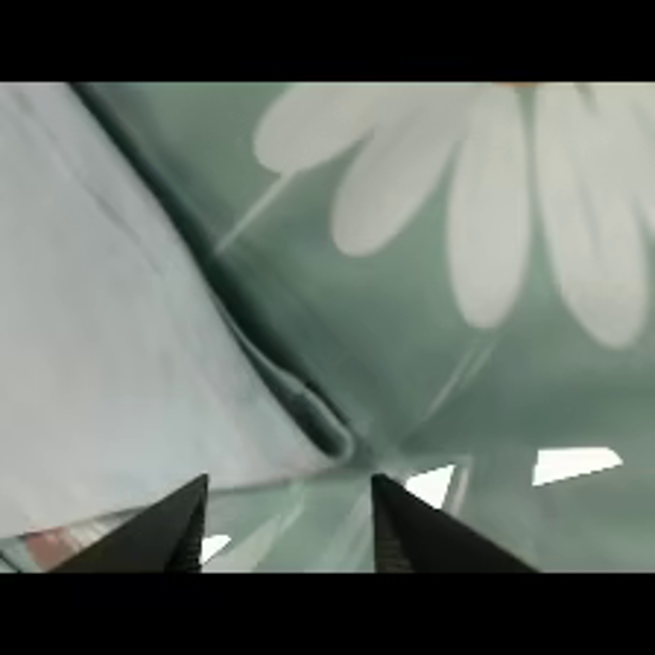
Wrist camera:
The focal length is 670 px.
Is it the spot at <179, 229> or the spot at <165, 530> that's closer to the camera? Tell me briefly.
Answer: The spot at <165, 530> is in front.
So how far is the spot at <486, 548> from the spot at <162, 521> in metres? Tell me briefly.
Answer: roughly 0.073 m
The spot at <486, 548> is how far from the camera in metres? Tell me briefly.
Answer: 0.143 m.
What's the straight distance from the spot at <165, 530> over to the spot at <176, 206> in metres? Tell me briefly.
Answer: Looks like 0.091 m.
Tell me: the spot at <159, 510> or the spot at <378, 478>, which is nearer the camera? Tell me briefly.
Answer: Pretty sure it's the spot at <159, 510>.
